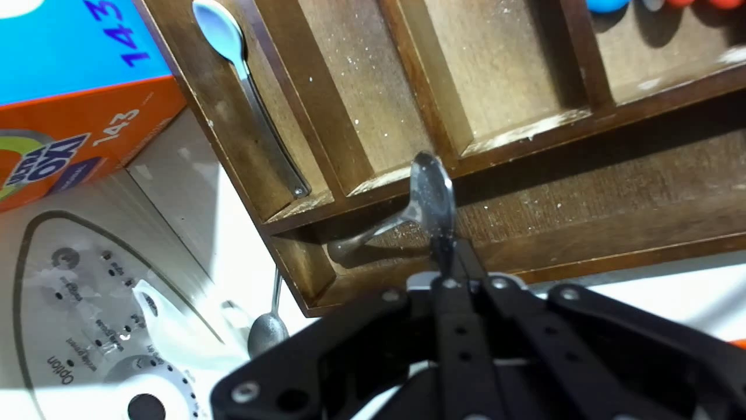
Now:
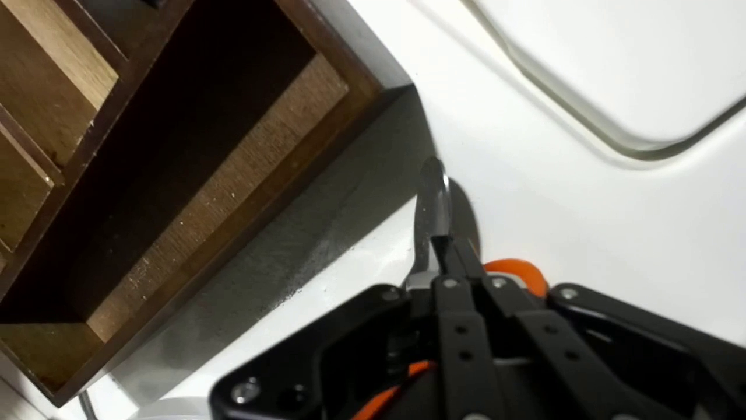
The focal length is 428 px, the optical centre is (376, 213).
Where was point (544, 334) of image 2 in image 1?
on the gripper
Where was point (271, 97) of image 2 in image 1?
[662, 147]
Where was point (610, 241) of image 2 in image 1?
out of view
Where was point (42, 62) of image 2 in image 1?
[433, 28]
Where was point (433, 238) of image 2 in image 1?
moved
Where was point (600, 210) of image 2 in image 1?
out of view
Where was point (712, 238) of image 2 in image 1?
out of view
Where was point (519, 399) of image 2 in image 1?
on the gripper
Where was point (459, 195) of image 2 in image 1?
out of view
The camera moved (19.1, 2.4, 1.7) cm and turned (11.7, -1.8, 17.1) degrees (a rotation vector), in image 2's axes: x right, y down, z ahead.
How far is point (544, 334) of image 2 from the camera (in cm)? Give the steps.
Match in image 1: it moves with the camera, so can't triangulate
Estimated depth ≈ 9.6 cm
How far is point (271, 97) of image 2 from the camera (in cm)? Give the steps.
Match in image 1: (662, 147)
Lens distortion: small
Without the rotation = (662, 147) rotated by (-11.7, 1.8, -17.1) degrees = (653, 151)
Parallax in x = 653 − 271 = 382 px
Pixels from centre = 653 − 376 = 277 px
Depth = (focal length × move right − pixels from centre × move ahead) ÷ parallax = (428 × 19.1 − 277 × 1.7) ÷ 382 = (8174.8 − 470.9) ÷ 382 = 7703.9 ÷ 382 = 20.2 cm
